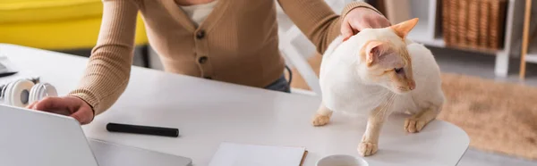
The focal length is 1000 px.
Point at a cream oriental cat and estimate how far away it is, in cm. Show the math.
Position in the image: (380, 80)
Edge pixels: (319, 82), (439, 80)
Size in pixels = √((439 - 319)² + (82 - 80)²) = 120 px
Actual size ≈ 21.6 cm
Depth = focal length × actual size / size in pixels = 1000 × 21.6 / 120 = 180.0 cm
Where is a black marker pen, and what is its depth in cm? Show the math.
Position in the image: (142, 129)
Edge pixels: (106, 127), (178, 133)
Size in pixels = √((178 - 106)² + (133 - 127)²) = 72 px
Actual size ≈ 14.5 cm
Depth = focal length × actual size / size in pixels = 1000 × 14.5 / 72 = 201.4 cm
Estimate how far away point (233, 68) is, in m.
2.49
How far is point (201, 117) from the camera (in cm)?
209.1
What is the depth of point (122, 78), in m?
2.15
